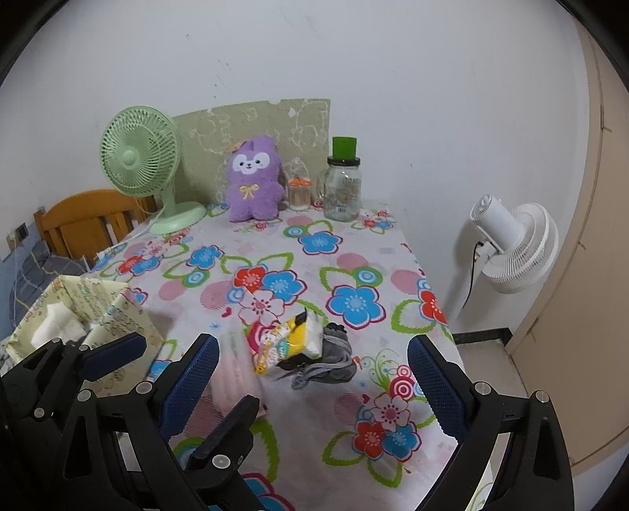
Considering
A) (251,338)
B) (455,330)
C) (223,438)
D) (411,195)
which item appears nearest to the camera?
(223,438)

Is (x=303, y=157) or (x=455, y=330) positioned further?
(x=455, y=330)

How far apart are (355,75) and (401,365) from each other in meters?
0.629

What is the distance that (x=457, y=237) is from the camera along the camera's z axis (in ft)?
2.307

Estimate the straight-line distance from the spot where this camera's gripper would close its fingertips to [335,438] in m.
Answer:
0.129

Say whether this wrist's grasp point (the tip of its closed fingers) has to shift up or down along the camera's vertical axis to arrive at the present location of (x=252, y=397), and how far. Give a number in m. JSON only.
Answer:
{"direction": "down", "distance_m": 0.028}

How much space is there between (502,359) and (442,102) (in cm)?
125.5

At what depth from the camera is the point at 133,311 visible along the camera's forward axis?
20.7 centimetres

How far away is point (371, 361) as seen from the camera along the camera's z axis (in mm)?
250

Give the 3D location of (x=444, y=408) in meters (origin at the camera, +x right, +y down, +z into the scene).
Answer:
(0.049, 0.051, 0.069)

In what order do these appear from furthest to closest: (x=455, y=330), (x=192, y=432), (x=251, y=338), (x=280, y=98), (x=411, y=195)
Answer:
(x=455, y=330) → (x=411, y=195) → (x=280, y=98) → (x=251, y=338) → (x=192, y=432)

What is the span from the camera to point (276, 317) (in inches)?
12.06

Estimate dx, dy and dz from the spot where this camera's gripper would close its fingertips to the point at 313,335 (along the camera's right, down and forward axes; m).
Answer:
(0.000, 0.020, 0.076)

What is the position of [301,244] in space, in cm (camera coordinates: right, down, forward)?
(-2.1, -4.7, 45.6)

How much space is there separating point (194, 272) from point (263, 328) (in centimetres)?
18.5

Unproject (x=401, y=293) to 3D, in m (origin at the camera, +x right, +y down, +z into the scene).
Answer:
(0.132, 0.035, 0.343)

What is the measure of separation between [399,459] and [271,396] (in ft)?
0.458

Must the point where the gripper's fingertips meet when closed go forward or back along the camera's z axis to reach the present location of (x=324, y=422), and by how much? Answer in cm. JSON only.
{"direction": "forward", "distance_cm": 6.5}

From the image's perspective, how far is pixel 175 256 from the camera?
0.432 metres

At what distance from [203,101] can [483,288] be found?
120.3 centimetres

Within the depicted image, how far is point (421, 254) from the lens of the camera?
74.9cm

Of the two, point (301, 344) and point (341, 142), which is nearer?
point (301, 344)

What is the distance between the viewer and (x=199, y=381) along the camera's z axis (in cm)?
8.8

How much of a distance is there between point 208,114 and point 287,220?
38.3 centimetres

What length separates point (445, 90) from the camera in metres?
0.445

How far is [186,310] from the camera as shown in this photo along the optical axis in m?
0.312

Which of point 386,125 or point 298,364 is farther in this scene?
point 386,125
